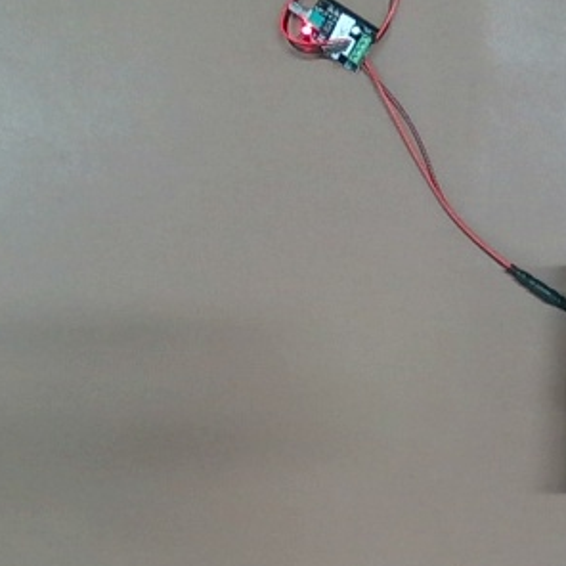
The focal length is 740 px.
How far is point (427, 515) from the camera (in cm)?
62.8
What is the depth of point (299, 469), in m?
0.624
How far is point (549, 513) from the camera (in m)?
0.622
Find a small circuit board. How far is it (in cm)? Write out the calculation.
Position in the image: (347, 35)
Opposite edges: (310, 15), (367, 51)
Size in the image = √((367 - 310)² + (51 - 15)²) = 67 px
True size ≈ 4.8 cm
Depth = focal length × true size / size in the image = 740 × 4.8 / 67 = 53.0 cm
